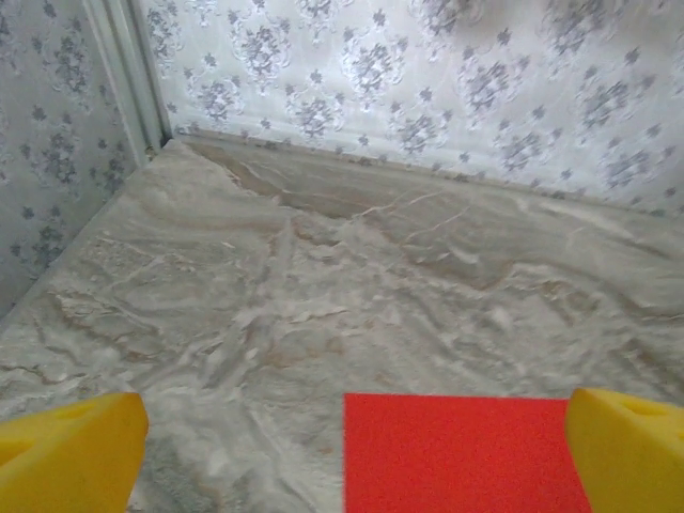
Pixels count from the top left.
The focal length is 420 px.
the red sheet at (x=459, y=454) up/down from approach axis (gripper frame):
down by 15.9 cm
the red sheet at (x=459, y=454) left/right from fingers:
right by 6.9 cm
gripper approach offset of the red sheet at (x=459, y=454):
12.0 cm
